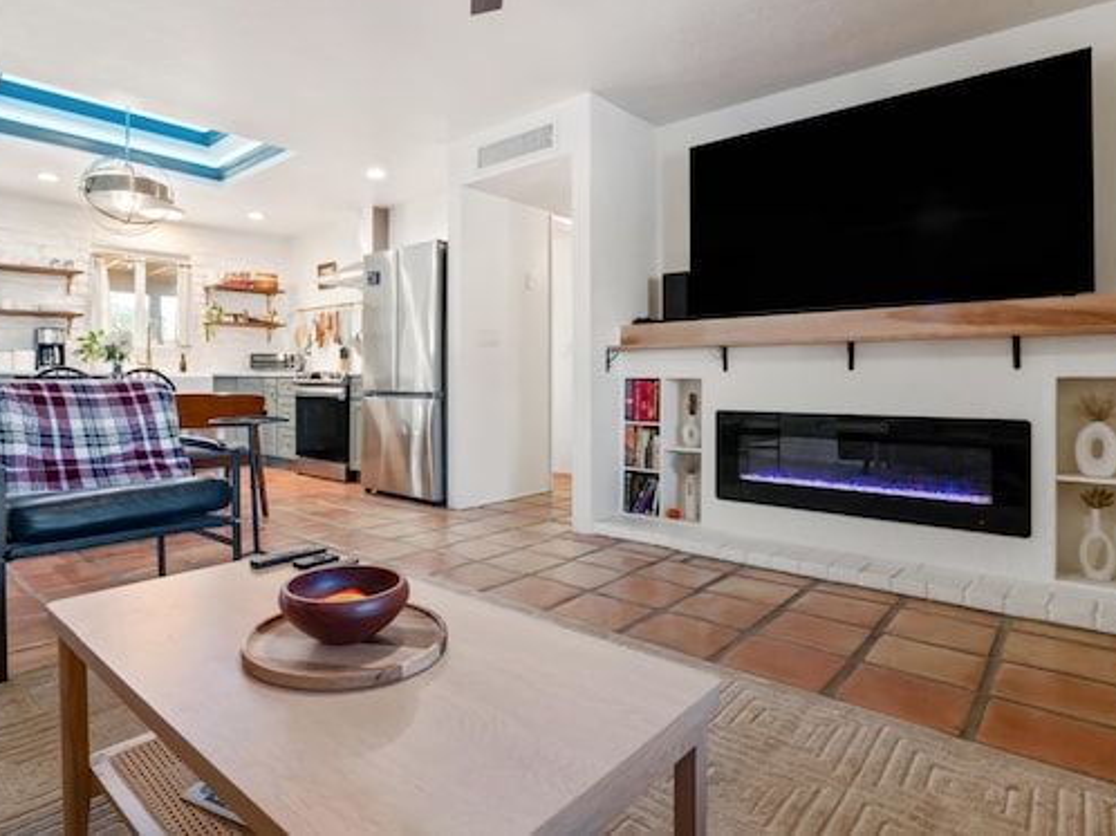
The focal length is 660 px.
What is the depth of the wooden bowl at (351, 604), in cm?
107.8
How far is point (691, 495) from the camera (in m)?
3.802
